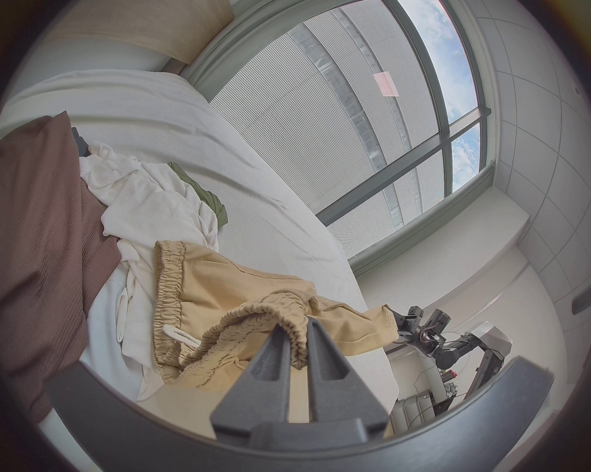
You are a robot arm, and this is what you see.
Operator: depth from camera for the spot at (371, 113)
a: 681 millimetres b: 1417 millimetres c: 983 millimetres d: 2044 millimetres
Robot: c
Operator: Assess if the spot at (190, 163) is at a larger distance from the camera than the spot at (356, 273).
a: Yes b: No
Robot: b
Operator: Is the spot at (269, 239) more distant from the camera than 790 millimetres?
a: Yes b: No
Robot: b
